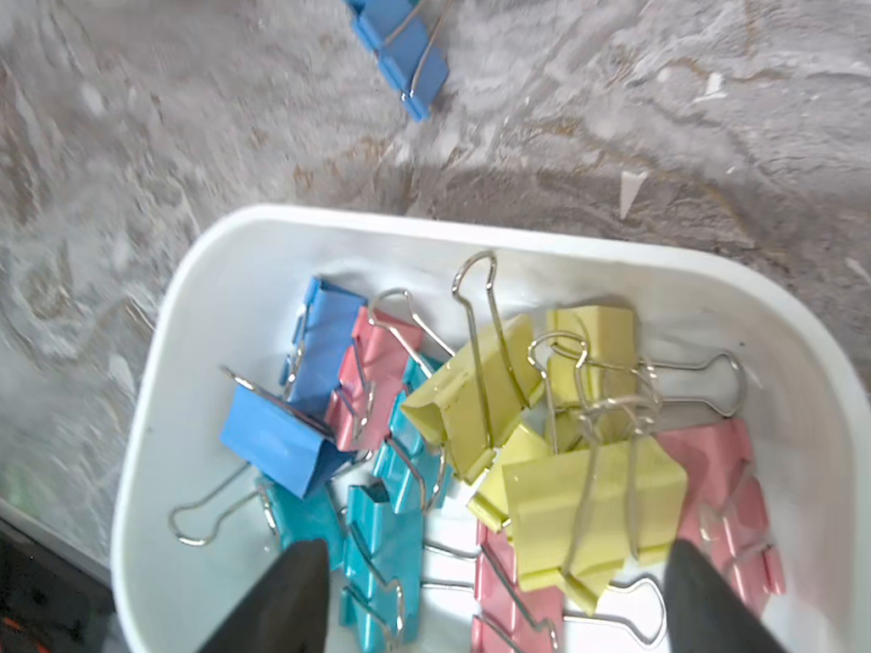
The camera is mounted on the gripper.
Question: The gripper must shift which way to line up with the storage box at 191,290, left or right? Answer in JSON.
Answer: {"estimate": "left"}

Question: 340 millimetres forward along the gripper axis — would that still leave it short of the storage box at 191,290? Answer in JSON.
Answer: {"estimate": false}

